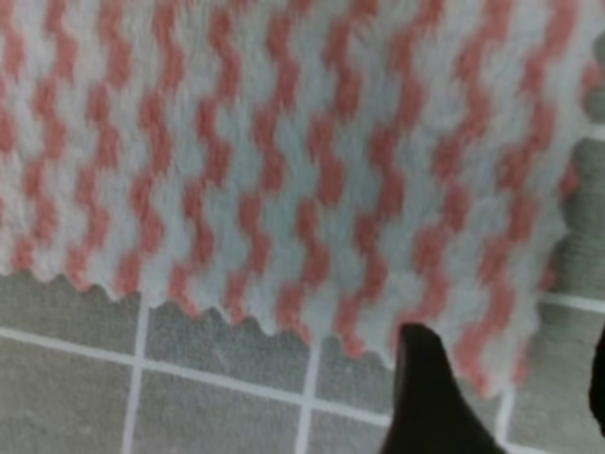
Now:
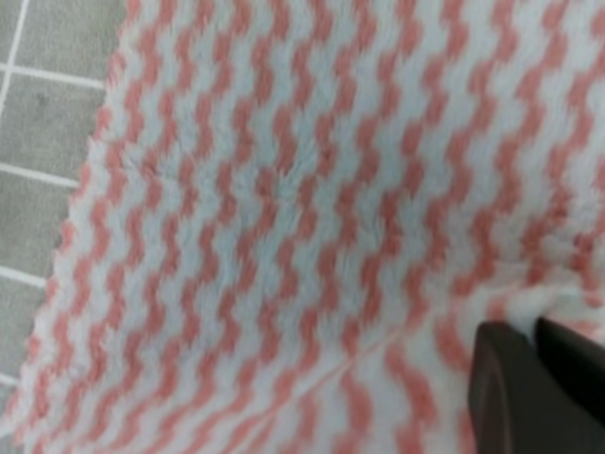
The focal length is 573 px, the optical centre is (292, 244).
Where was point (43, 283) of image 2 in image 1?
out of view
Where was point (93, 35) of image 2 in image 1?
out of view
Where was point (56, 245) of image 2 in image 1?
out of view
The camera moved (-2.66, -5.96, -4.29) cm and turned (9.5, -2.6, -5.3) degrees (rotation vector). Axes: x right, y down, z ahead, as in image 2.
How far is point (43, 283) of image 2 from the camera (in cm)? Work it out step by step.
In image 1: out of view, so can't triangulate
Estimated depth: about 22.8 cm
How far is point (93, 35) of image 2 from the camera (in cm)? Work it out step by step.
In image 1: out of view, so can't triangulate
Estimated depth: about 22.7 cm
